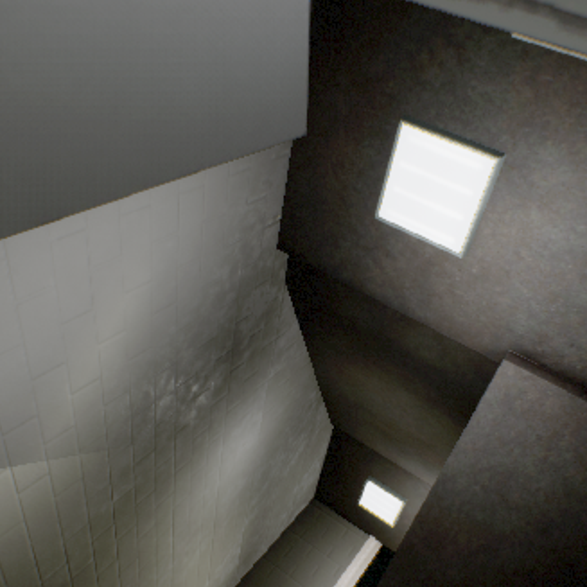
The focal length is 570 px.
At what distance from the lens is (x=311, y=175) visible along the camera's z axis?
3.24 metres

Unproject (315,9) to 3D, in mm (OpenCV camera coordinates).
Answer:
(109, -1304, 2877)

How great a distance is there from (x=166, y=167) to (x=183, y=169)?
0.05m

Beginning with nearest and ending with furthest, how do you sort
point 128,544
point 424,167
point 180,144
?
point 180,144
point 424,167
point 128,544

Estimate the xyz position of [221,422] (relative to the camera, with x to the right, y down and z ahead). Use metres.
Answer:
(-0.51, 0.93, 4.02)

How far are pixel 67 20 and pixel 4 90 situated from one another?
16 cm

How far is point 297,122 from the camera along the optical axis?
1.59m

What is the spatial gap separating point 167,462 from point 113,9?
304 centimetres

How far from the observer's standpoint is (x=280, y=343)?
4267mm

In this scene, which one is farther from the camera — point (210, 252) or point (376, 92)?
point (210, 252)

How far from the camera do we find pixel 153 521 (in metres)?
3.81

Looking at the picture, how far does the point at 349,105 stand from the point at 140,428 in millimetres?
2035

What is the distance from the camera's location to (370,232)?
10.3 ft

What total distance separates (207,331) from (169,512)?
1517mm

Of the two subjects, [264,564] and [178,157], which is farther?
[264,564]

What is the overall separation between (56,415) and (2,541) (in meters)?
0.68

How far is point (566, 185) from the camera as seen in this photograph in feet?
8.12

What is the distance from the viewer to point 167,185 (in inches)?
101

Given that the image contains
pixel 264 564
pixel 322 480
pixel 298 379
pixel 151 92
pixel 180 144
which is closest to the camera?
pixel 151 92

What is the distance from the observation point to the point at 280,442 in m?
5.25

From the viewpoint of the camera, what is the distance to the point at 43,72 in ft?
3.24

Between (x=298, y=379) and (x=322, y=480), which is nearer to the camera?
(x=298, y=379)

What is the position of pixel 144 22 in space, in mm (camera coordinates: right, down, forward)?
(-265, -479, 1120)
